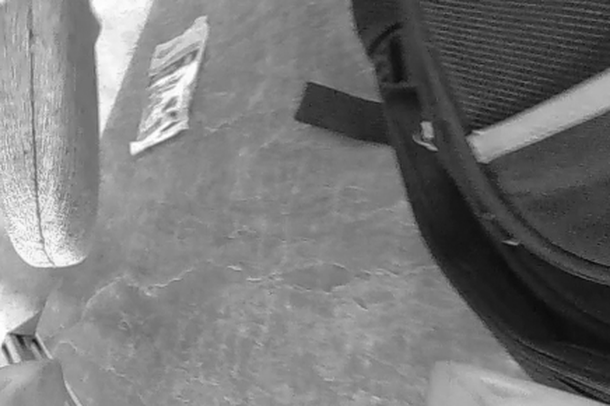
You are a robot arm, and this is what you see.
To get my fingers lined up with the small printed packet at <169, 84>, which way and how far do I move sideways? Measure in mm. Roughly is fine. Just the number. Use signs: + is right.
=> -71
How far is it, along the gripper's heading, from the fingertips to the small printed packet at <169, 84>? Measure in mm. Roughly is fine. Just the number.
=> 432
